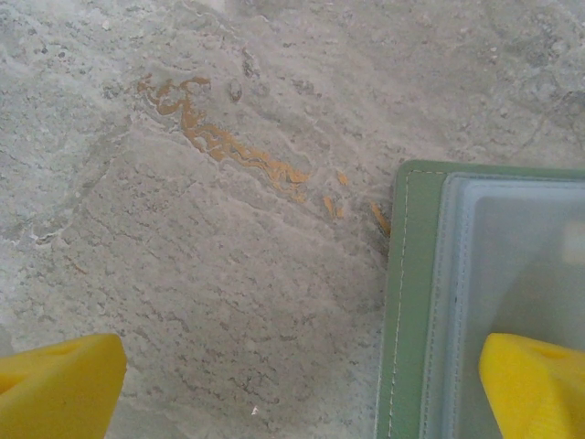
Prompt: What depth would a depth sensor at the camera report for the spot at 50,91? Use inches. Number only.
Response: 5.3

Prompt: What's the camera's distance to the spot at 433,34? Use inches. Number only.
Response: 4.4

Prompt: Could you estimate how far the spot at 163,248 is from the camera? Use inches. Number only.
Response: 4.8

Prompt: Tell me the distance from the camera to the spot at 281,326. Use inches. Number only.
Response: 4.4

